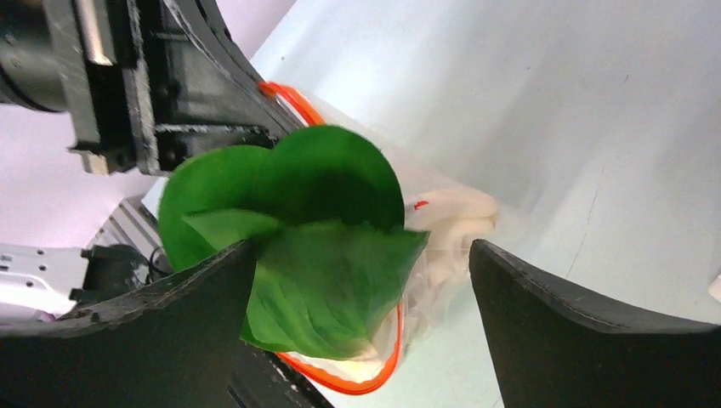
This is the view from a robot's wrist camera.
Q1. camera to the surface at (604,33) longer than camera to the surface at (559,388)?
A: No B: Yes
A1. B

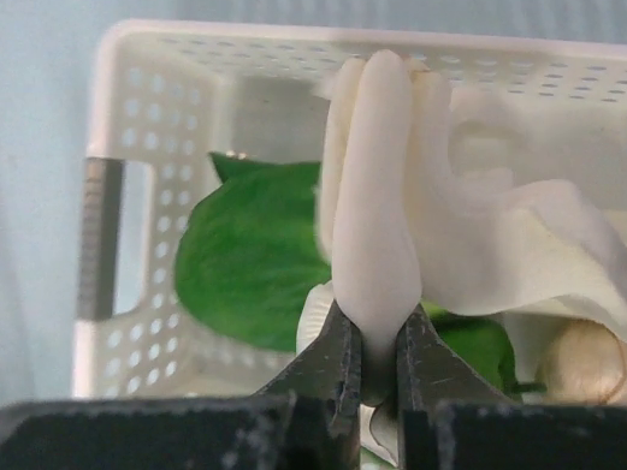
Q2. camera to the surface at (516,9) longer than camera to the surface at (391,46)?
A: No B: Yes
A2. B

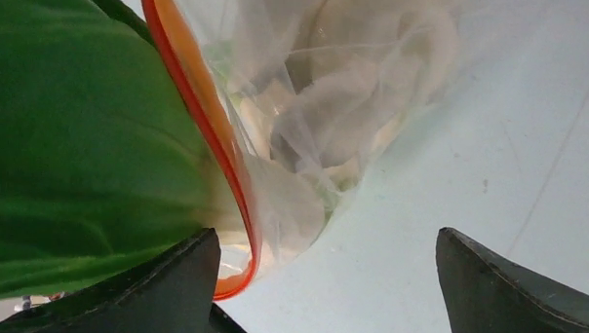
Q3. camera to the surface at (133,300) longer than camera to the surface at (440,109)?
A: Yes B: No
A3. B

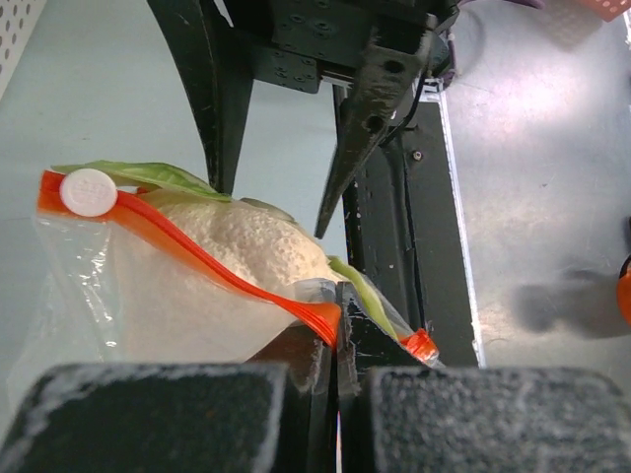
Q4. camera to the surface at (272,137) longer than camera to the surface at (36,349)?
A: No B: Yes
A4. B

